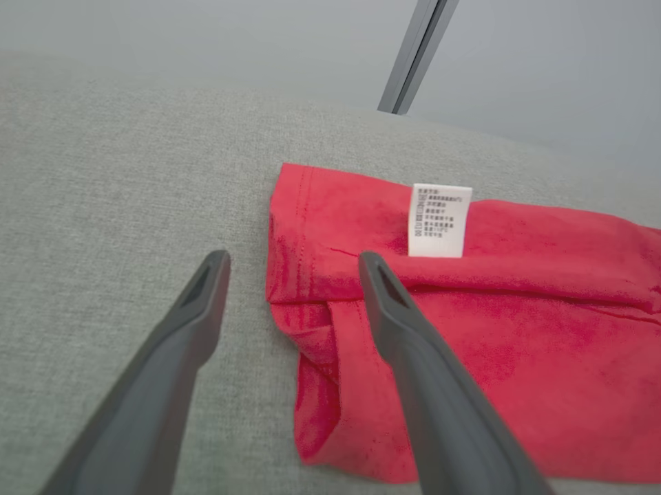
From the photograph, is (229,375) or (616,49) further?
(616,49)

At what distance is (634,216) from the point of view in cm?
27.5

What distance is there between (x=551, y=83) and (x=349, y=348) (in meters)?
0.712

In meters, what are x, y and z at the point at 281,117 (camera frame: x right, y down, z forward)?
(-0.038, -0.102, 0.257)

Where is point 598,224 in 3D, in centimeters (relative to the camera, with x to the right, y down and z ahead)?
(15.5, -1.3, 20.2)

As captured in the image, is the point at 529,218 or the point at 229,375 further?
the point at 529,218

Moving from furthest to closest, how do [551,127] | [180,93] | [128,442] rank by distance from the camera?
[551,127] > [180,93] > [128,442]

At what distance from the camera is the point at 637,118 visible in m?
0.668

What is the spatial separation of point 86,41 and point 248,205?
0.581m

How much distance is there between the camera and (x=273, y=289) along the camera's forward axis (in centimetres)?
13.9

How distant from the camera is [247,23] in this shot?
0.505 meters

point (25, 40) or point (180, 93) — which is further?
point (25, 40)

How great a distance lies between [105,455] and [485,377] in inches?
5.21

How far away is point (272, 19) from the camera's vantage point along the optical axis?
0.505 meters

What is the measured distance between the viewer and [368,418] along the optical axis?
4.43 inches

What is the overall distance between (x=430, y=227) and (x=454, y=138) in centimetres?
18.2

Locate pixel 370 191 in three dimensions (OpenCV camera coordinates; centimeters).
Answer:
(2.2, -3.1, 18.9)

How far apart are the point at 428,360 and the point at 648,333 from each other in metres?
0.176

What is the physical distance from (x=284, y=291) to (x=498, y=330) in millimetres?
96

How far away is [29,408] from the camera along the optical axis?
0.096 metres

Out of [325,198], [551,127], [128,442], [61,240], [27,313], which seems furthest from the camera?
[551,127]

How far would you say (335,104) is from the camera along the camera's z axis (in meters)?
0.295

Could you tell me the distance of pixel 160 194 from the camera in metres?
0.166
